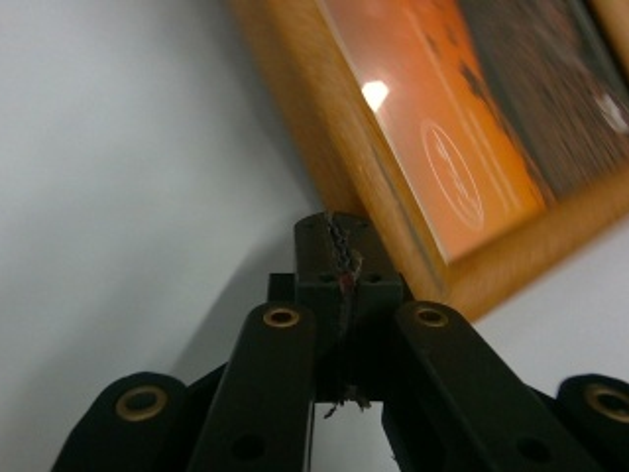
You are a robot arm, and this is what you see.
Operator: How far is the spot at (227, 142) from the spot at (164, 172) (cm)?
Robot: My estimate is 2 centimetres.
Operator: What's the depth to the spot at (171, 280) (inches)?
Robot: Its depth is about 4 inches.
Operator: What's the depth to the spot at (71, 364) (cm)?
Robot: 10 centimetres or so.
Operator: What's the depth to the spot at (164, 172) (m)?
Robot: It's 0.12 metres away.
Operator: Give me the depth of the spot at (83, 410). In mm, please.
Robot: Looks like 93 millimetres.
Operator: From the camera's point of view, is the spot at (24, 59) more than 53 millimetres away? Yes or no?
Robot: yes
